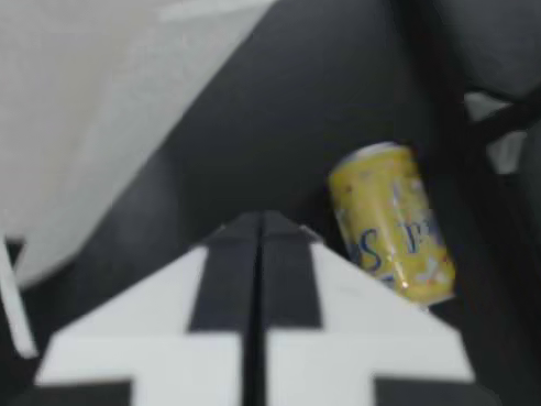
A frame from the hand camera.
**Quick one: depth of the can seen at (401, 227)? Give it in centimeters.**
Approximately 48.9cm

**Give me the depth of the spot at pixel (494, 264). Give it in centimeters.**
Approximately 59.7cm

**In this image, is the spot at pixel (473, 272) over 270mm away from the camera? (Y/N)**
Y

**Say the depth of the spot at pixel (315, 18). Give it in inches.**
Approximately 23.8in

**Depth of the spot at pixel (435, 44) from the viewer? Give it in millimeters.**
Approximately 647mm

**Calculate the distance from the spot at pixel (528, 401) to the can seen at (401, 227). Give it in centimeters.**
Approximately 19.7cm

